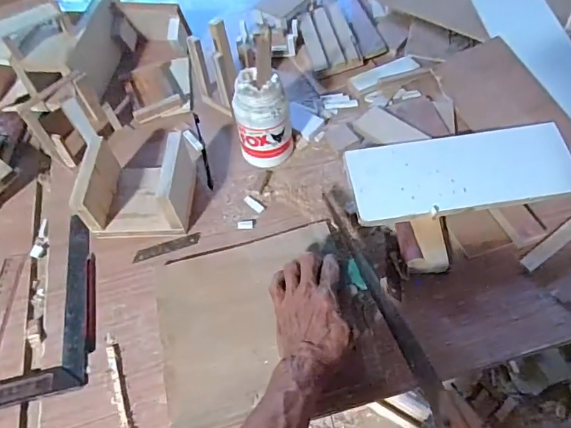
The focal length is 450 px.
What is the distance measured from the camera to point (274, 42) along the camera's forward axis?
0.85 m

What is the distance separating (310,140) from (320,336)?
34.0 cm

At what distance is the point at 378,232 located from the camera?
609 millimetres

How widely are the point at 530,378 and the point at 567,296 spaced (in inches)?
30.84

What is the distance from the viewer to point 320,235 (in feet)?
1.93

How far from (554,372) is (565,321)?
0.82 meters

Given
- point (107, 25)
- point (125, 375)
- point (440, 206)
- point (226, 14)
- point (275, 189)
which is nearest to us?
point (125, 375)

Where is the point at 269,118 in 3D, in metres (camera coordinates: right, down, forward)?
(-0.021, -0.130, 0.607)

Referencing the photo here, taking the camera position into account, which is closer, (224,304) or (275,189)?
(224,304)

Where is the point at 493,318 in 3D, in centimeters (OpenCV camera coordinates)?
(24.7, 12.4, 53.2)

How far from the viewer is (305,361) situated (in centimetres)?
44.3

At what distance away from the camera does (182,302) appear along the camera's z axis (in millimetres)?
544

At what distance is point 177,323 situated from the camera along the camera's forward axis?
531 mm

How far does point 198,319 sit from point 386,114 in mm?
414

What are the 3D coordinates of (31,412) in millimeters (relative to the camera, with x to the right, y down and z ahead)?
(-286, 224, 504)

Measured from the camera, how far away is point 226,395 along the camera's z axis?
0.49 m

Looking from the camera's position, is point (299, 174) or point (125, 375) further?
point (299, 174)

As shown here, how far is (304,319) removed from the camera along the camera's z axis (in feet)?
1.56

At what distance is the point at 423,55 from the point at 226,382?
626mm

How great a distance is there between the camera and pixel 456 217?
23.89 inches

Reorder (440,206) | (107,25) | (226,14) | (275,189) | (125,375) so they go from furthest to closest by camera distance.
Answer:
(226,14)
(107,25)
(275,189)
(440,206)
(125,375)

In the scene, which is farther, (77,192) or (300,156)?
(300,156)

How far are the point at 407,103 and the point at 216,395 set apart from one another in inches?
20.28
